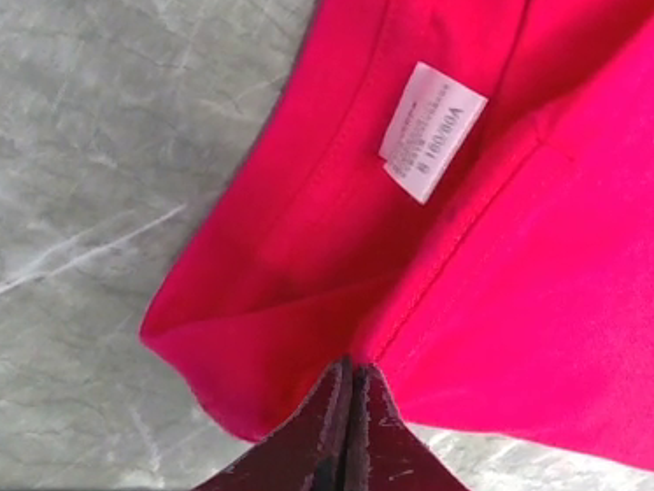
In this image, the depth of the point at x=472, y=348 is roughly 218 mm.
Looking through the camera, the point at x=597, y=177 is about 203 mm away.
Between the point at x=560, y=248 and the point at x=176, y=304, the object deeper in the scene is the point at x=560, y=248.
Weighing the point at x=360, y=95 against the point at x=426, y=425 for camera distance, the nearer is the point at x=360, y=95.
